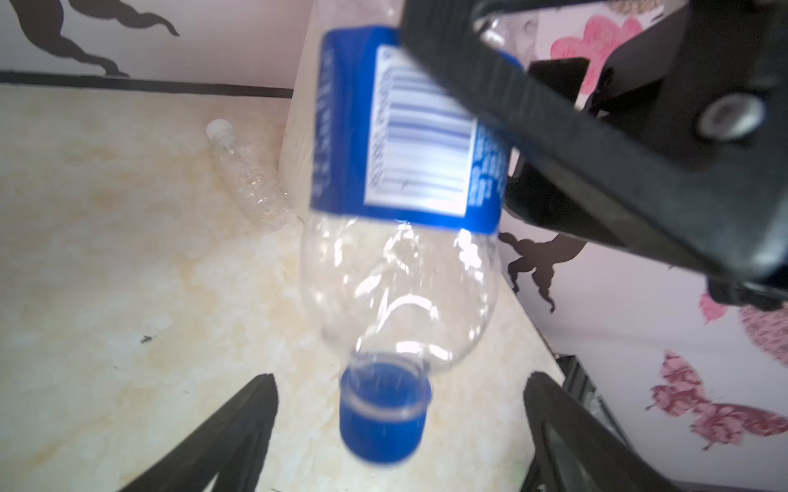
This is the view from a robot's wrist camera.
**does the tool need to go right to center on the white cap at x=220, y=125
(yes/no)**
no

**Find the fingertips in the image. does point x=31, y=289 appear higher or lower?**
Higher.

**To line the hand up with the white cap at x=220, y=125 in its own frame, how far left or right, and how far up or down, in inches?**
Left by 9.9 inches and up by 1.6 inches.

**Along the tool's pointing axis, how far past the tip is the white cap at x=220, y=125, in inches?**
Approx. 14.1 inches.

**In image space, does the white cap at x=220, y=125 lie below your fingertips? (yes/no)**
No.

